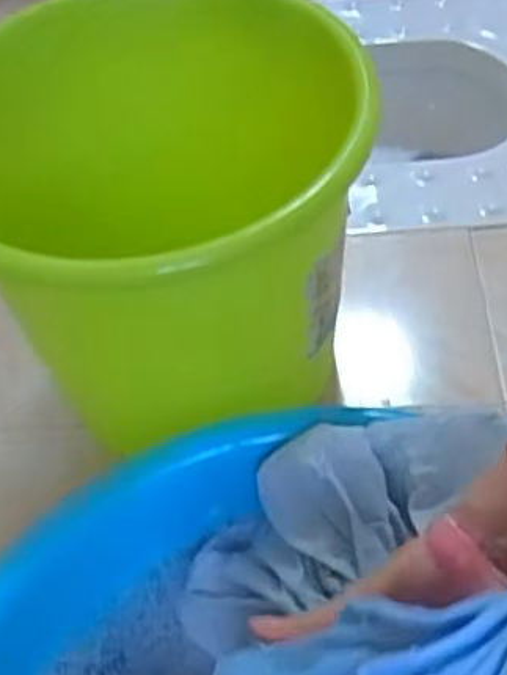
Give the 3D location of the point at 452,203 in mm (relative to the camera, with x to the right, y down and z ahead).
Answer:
(212, -143, 942)

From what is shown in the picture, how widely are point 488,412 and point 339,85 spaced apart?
13.81 inches

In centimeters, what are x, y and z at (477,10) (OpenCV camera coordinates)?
(29.2, -42.6, 112.9)

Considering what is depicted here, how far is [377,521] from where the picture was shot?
20.85 inches

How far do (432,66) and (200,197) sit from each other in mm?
480

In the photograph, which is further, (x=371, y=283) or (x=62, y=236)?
(x=371, y=283)

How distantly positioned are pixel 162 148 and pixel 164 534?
309 millimetres

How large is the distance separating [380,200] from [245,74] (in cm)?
28.0

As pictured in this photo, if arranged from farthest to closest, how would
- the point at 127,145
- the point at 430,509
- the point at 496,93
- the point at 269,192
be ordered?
the point at 496,93
the point at 269,192
the point at 127,145
the point at 430,509

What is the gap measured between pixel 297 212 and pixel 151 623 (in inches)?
11.06

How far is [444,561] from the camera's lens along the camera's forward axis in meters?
0.435

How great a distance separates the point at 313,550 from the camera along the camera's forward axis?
54.9cm

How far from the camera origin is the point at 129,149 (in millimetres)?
724

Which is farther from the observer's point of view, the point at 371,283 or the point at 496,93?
the point at 496,93

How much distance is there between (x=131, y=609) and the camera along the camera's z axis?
60.9cm

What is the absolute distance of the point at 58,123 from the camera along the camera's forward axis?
26.74 inches

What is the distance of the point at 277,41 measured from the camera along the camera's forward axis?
0.691 metres

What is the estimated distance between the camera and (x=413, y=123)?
1138 mm

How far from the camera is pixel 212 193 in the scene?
78.8cm

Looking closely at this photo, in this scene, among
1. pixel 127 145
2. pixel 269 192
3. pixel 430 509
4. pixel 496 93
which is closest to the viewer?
pixel 430 509

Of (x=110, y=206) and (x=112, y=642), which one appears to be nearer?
(x=112, y=642)

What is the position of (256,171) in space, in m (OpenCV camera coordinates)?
(0.003, -0.147, 0.790)

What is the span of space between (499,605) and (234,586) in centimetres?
31.6
